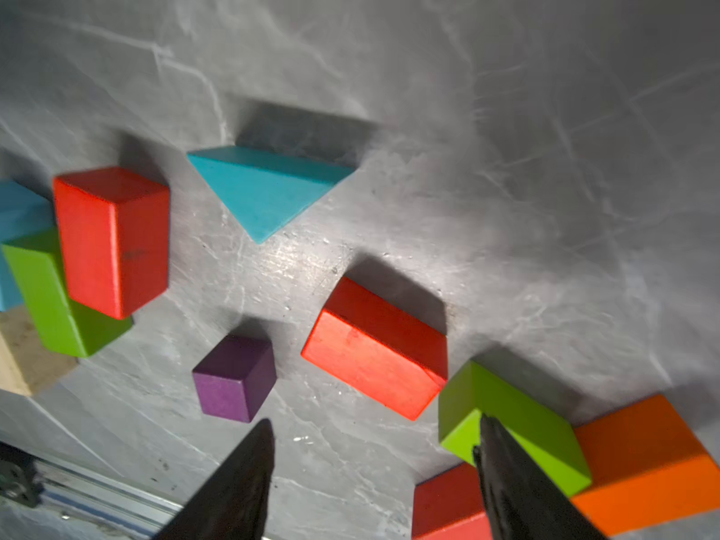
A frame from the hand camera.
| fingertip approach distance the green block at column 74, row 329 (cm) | 7 |
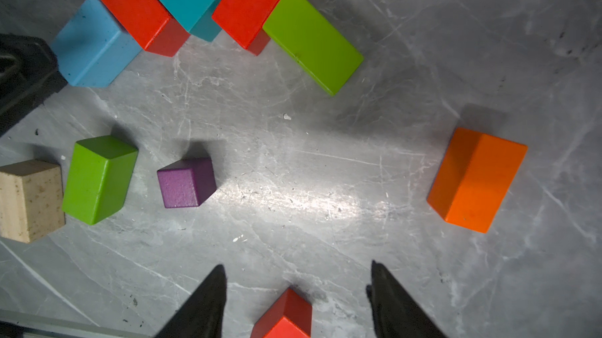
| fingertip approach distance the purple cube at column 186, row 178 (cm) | 8 |
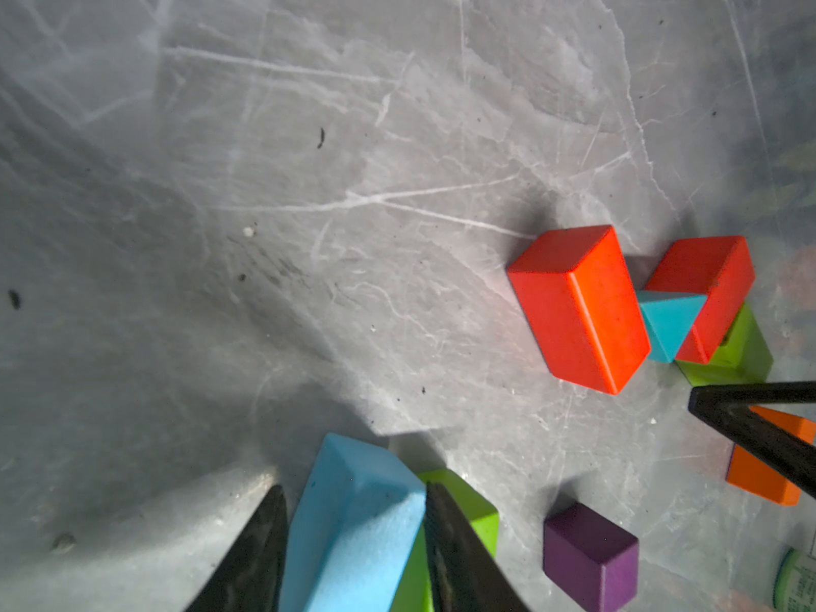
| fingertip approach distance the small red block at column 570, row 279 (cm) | 5 |
